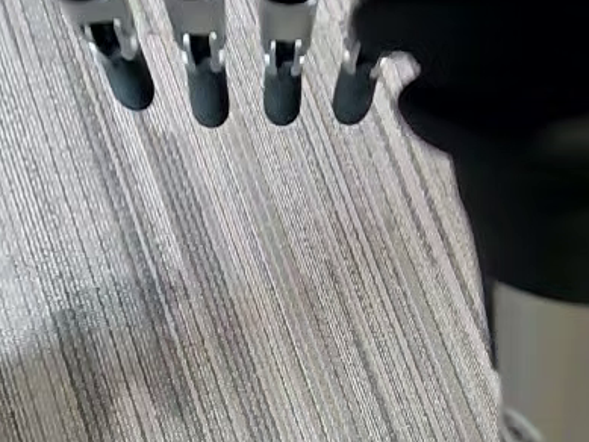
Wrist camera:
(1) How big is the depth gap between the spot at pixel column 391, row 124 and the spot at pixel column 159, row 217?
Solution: 5.4 inches.
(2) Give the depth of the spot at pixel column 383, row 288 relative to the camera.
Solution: 20.9 inches.
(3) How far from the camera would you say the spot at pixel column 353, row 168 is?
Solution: 22.2 inches.
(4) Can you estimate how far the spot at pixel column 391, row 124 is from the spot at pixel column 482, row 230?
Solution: 21.5 inches.
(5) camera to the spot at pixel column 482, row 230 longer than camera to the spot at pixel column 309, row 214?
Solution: Nope.
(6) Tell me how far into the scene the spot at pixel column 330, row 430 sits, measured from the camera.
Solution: 18.1 inches.
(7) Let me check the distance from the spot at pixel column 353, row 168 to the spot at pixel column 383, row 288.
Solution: 5.6 inches.
